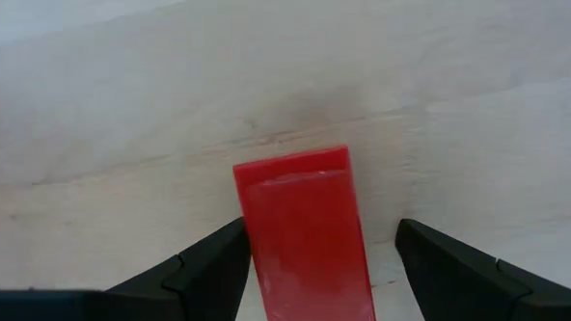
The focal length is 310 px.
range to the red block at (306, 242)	0.083 meters
